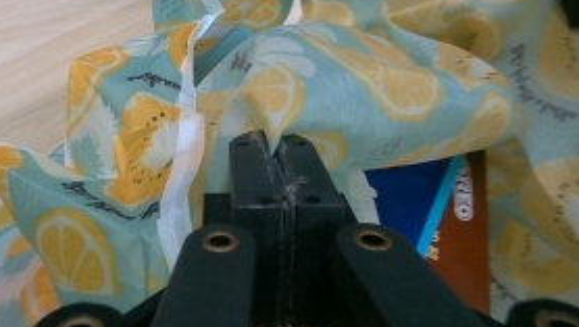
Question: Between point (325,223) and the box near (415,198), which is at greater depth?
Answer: the box near (415,198)

